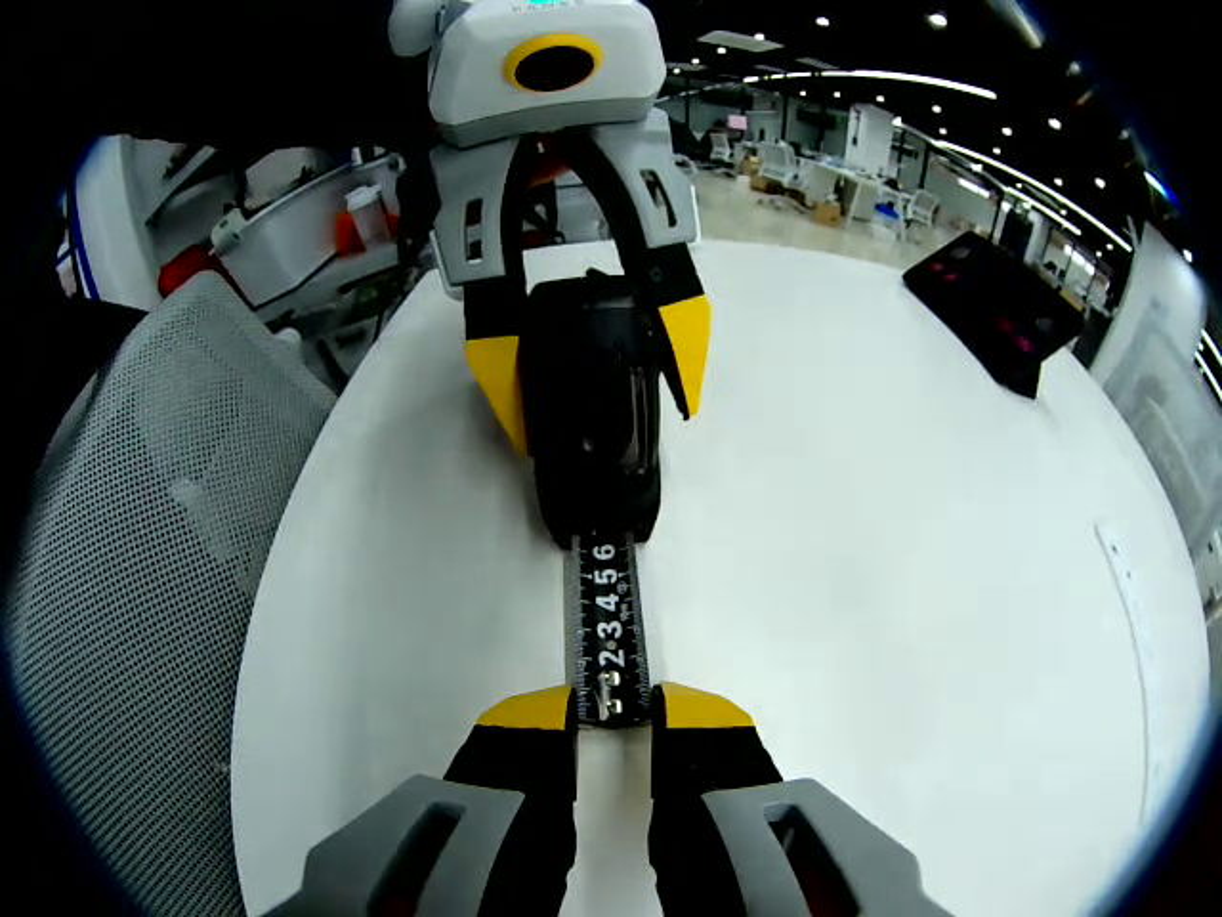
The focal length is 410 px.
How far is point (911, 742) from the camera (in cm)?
10.1
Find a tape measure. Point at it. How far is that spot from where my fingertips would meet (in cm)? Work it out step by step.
Where the fingertips would meet: pixel (626, 669), depth ≈ 12.5 cm
Tape measure: pixel (608, 667), depth ≈ 11.8 cm
Forward = object depth - fingertip depth = 11.8 - 12.5 = -0.7 cm
Right of the fingertips ≈ -0.6 cm
Down from the fingertips ≈ -0.4 cm
Distance = √(forward² + right² + down²) = √((-0.7)² + (-0.6)² + (-0.4)²) = 1.0 cm
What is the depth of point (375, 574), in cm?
15.3
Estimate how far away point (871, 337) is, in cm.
26.7
